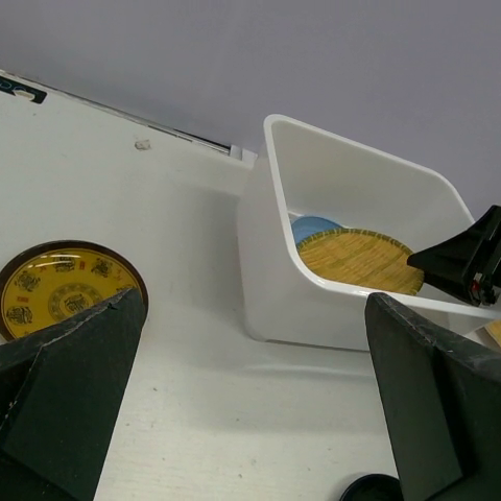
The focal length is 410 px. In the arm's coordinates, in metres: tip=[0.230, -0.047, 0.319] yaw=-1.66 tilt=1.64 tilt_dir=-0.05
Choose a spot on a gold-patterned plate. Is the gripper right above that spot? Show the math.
Gold-patterned plate: at (55, 281)
Going straight down, the gripper lands at: (99, 494)
Error right in the picture ≈ -0.102 m
Error up in the picture ≈ 0.192 m
Picture right, in the arm's axes = (cos(yaw), sin(yaw)) = (cos(-1.66), sin(-1.66)) = (-0.089, -0.996)
Picture up, in the arm's axes = (-sin(yaw), cos(yaw)) = (0.996, -0.089)
Move = error right * picture right + error up * picture up = -0.102 * (-0.089, -0.996) + 0.192 * (0.996, -0.089) = (0.200, 0.085) m
Target = tip + move = (0.230, -0.047) + (0.200, 0.085) = (0.430, 0.038) m
Length of the move = sqrt(0.200^2 + 0.085^2) = 0.217 m
Lined up (within 0.02 m)? 0.217 >= 0.02, so no
